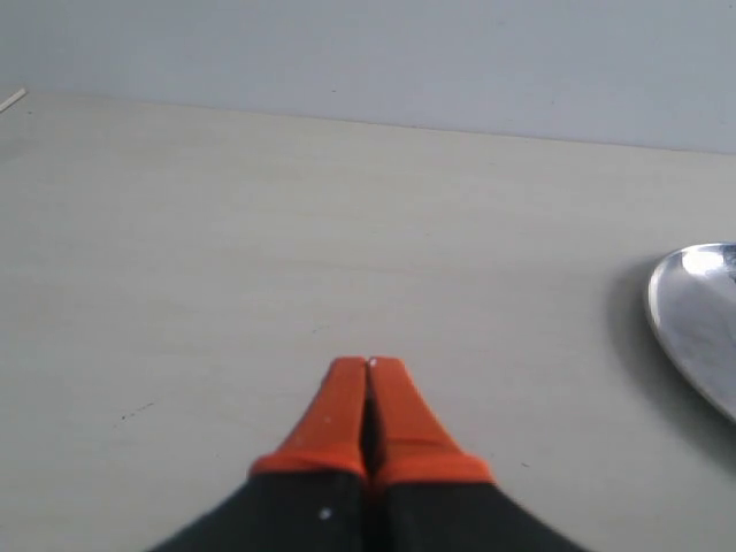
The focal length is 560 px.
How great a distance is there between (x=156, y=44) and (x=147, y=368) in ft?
1.33

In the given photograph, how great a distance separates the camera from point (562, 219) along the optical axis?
1.732 feet

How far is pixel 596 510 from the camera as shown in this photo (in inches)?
11.55

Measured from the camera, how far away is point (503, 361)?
371mm

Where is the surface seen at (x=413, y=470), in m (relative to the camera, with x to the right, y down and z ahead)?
(0.006, 0.030, 0.076)

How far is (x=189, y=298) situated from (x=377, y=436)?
1.068 feet

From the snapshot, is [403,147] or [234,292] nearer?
[234,292]

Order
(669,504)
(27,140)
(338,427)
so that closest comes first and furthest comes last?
(338,427), (669,504), (27,140)

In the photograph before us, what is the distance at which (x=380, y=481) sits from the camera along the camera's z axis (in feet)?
0.29

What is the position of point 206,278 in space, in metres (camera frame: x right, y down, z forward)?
(-0.116, 0.021, 0.412)

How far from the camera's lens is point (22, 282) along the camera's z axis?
0.39 m

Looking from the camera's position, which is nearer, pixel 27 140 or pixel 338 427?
pixel 338 427

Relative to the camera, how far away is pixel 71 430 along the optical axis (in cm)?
30.3

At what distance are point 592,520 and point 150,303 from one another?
0.30 meters

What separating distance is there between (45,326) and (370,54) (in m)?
0.42

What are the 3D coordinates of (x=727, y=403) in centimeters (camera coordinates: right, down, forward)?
(22.7, 9.6, 36.0)

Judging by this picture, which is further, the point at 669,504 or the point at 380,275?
the point at 380,275

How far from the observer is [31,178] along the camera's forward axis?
49.9 cm

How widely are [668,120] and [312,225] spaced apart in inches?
18.02

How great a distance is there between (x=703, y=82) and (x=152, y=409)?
650 mm

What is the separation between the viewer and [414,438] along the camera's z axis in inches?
3.34

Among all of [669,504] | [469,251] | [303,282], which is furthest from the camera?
[469,251]

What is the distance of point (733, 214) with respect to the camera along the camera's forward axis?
1.859 ft
